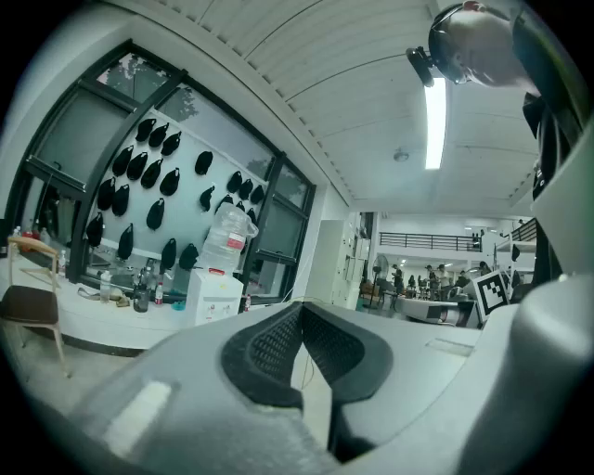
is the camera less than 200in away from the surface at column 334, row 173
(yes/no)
yes
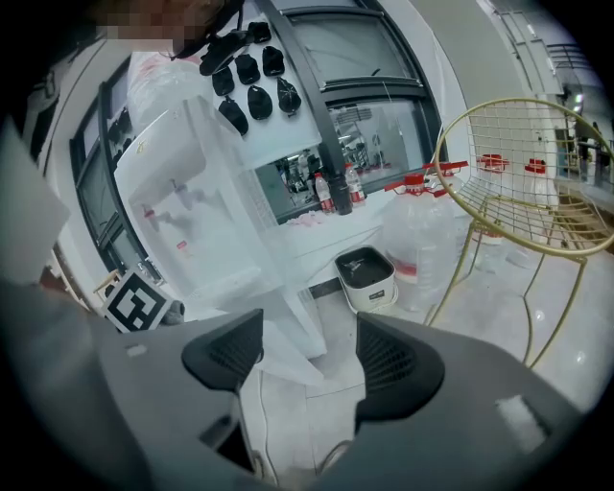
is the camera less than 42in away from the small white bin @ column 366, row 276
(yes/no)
yes
